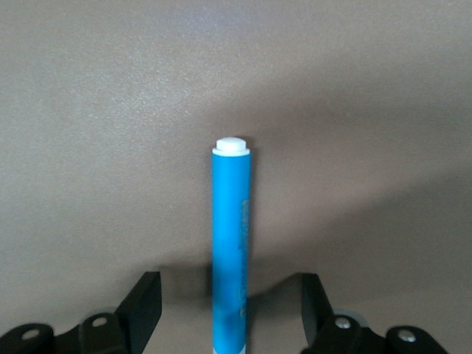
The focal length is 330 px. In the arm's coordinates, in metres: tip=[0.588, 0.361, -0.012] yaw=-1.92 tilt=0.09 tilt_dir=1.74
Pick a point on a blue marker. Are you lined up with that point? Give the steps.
Blue marker: at (233, 251)
Spot straight below the gripper: (234, 288)
Gap right in the picture ≈ 0.003 m
Gap up in the picture ≈ 0.028 m
Picture right, in the arm's axes = (cos(yaw), sin(yaw)) = (cos(-1.92), sin(-1.92)) = (-0.342, -0.940)
Picture up, in the arm's axes = (-sin(yaw), cos(yaw)) = (0.940, -0.342)
Move = gap right · picture right + gap up · picture up = 0.003 · (-0.342, -0.940) + 0.028 · (0.940, -0.342) = (0.025, -0.012) m
New position = tip + move = (0.588, 0.361) + (0.025, -0.012) = (0.613, 0.349) m
Length of the move = √(0.025² + (-0.012)²) = 0.028 m
Lined up (within 0.02 m)? 0.028 ≥ 0.02, so no
